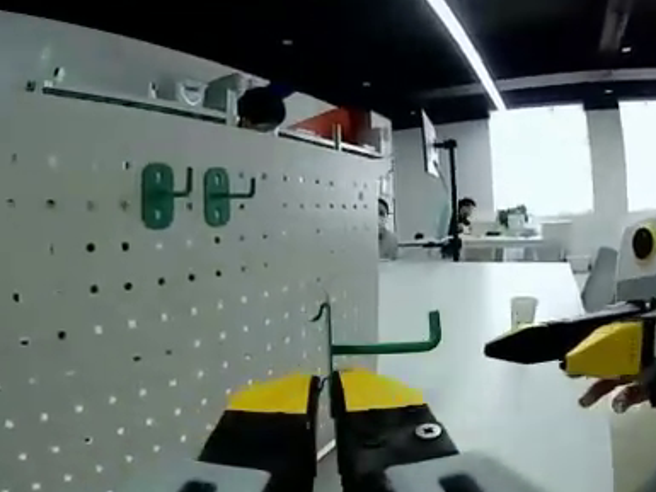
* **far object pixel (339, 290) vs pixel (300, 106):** Pixel (300, 106)
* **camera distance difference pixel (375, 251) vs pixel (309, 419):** 0.402 meters
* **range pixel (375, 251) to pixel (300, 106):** 4.105 meters
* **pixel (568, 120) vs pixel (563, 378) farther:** Pixel (568, 120)
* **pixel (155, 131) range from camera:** 0.213 meters
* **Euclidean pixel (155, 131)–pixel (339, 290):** 0.269 meters
